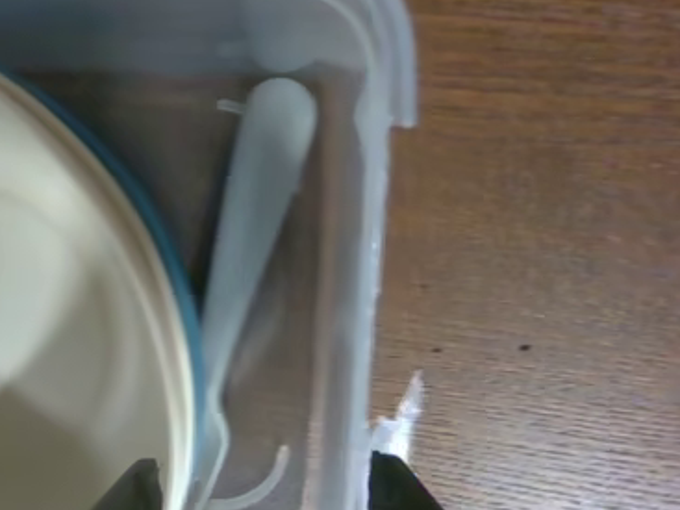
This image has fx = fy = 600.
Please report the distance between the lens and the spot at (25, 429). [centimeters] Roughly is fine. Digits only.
18
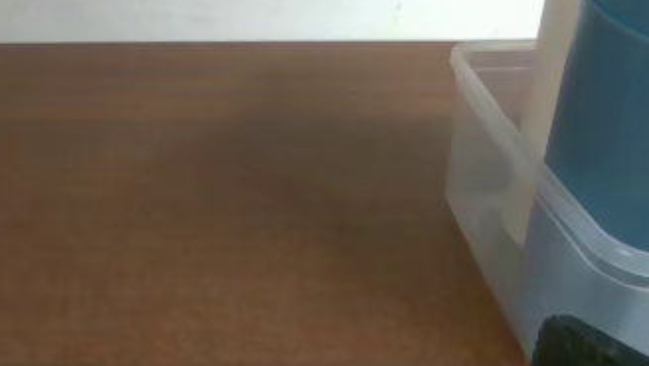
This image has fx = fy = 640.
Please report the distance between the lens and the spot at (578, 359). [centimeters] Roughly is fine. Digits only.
9
